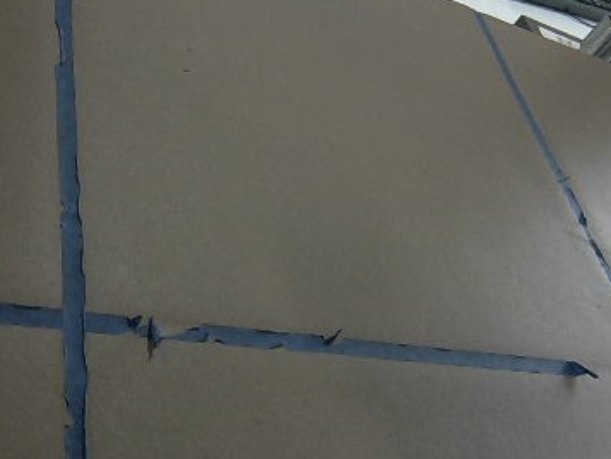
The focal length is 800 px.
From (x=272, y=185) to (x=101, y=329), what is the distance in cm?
14.9

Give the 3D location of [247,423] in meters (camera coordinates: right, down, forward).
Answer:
(-0.025, 0.084, 0.348)

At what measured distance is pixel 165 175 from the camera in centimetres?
41.7

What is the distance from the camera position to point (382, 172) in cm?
51.8

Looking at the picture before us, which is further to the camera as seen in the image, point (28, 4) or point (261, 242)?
point (28, 4)

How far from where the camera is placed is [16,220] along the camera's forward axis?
355mm

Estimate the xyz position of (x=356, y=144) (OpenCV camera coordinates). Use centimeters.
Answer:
(3.4, -5.6, 52.4)

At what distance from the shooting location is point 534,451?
16.75 inches

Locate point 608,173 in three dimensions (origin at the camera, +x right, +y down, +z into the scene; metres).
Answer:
(0.264, -0.048, 0.687)

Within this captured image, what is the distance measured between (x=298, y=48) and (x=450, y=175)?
14.0 centimetres

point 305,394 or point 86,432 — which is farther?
point 305,394

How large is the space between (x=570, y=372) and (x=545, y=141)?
24.8 centimetres

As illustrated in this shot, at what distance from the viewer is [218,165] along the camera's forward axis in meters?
0.444

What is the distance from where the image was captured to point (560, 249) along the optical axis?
56.8cm

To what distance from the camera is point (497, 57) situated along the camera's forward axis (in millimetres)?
725

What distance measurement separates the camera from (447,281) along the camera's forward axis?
1.574 ft

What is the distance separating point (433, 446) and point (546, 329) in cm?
14.5

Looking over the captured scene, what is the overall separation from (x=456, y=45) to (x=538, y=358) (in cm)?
32.7

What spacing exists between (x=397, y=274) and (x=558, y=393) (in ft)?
0.386

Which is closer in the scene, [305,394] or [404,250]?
[305,394]

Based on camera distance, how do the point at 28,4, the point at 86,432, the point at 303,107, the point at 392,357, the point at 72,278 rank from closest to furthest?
the point at 86,432 < the point at 72,278 < the point at 392,357 < the point at 28,4 < the point at 303,107

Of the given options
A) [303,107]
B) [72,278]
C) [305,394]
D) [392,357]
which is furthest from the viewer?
[303,107]

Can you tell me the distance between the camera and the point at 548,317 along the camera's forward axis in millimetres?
508
